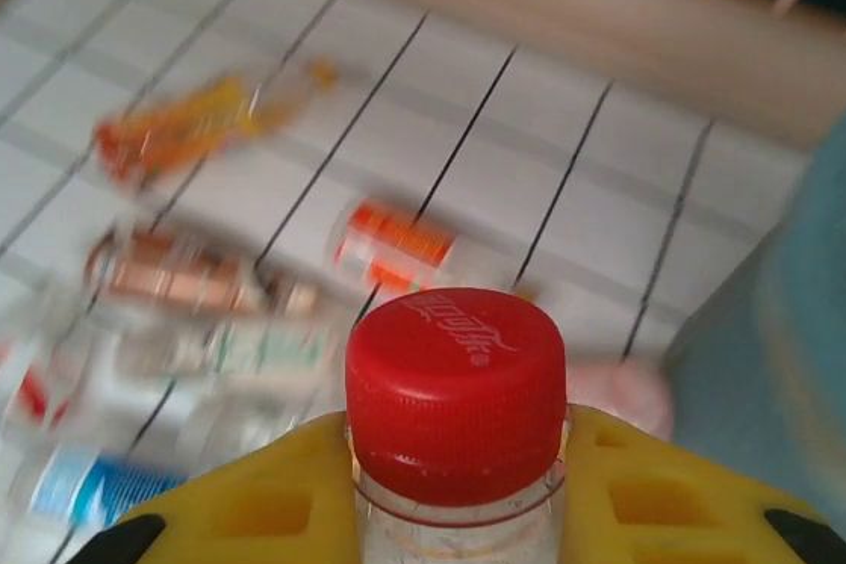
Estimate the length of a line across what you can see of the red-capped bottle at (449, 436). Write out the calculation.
Real size ≈ 2.7 cm
Edge pixels: (350, 436), (565, 436)
Size in the image = 565 - 350 = 215 px
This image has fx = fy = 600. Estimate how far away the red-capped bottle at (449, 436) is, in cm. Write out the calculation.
Depth = focal length × real size / size in the image = 600 × 2.7 / 215 = 7.5 cm
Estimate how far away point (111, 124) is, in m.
0.481
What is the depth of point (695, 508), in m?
0.063
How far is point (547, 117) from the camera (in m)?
0.561
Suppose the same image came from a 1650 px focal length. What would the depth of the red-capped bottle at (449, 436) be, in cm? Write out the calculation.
Depth = focal length × real size / size in the image = 1650 × 2.7 / 215 = 20.7 cm
